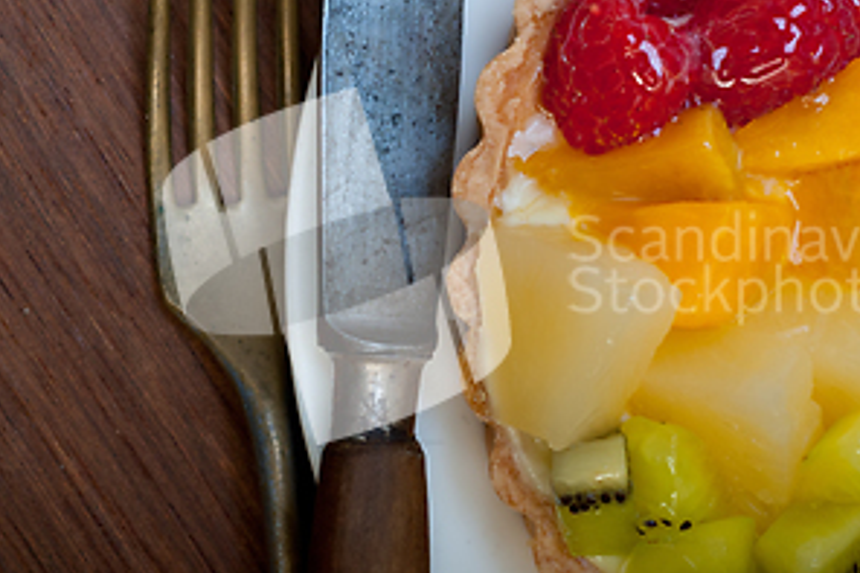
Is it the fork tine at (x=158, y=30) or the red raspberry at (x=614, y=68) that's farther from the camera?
fork tine
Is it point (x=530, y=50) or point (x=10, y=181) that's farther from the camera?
point (x=10, y=181)
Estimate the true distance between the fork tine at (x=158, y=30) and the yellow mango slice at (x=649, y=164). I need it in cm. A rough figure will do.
7
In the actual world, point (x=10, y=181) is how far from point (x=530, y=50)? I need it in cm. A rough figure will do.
8
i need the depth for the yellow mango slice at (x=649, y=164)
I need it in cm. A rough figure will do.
12
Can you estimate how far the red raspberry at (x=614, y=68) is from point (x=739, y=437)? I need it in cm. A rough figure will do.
4
